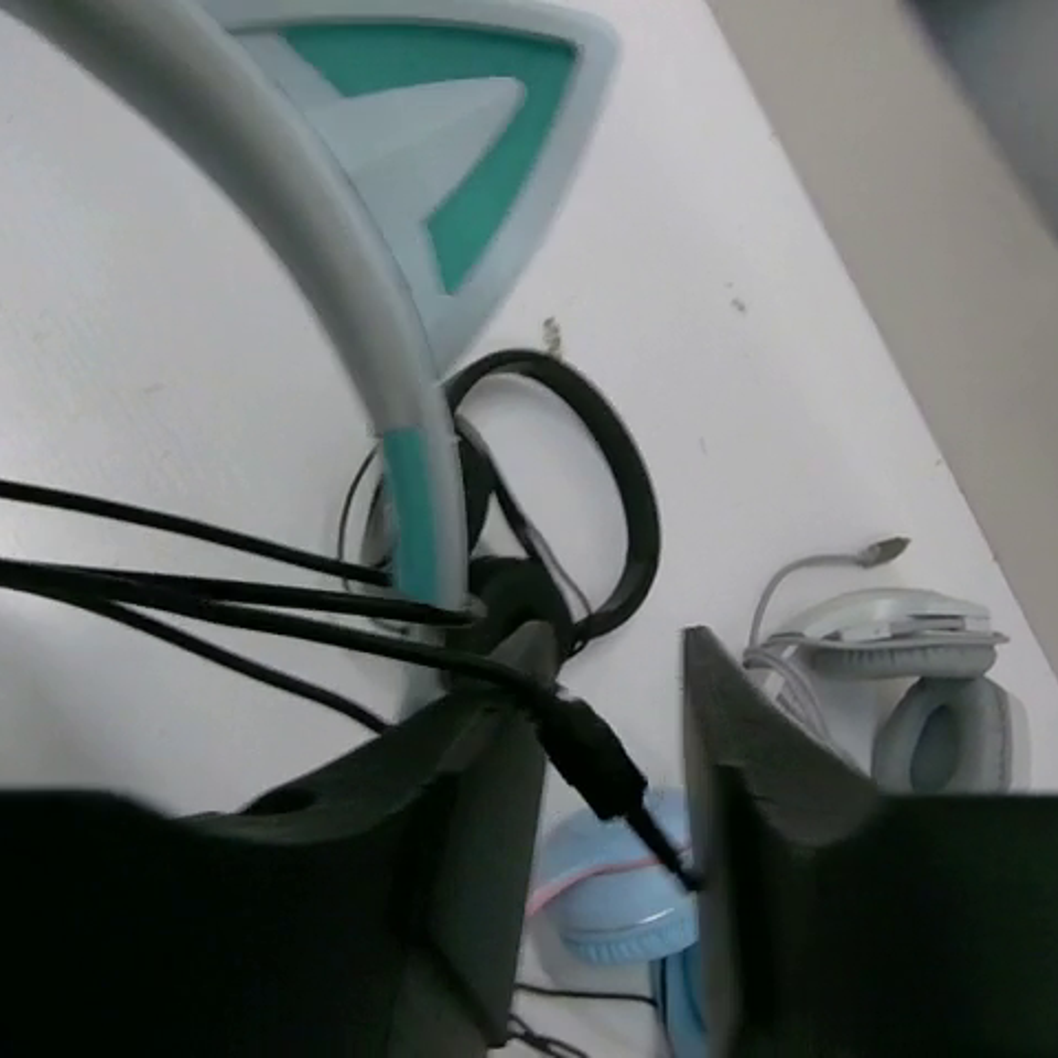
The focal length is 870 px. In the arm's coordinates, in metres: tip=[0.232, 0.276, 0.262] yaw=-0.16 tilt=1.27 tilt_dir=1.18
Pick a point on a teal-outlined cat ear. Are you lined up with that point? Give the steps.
Teal-outlined cat ear: pixel (457, 109)
Going straight down, the gripper lands at: (258, 731)
Error right in the picture ≈ -0.052 m (measured parallel to the ground, though from here the point appears right of the landing spot)
Error up in the picture ≈ 0.056 m
Picture right, in the arm's axes = (cos(yaw), sin(yaw)) = (cos(-0.16), sin(-0.16)) = (0.987, -0.159)
Picture up, in the arm's axes = (-sin(yaw), cos(yaw)) = (0.159, 0.987)
Move = error right × picture right + error up × picture up = -0.052 × (0.987, -0.159) + 0.056 × (0.159, 0.987) = (-0.042, 0.064) m
Goal = tip + move = (0.232, 0.276) + (-0.042, 0.064) = (0.190, 0.340) m
Length of the move = √((-0.042)² + 0.064²) = 0.077 m
Lined up (within 0.02 m)? 0.077 ≥ 0.02, so no
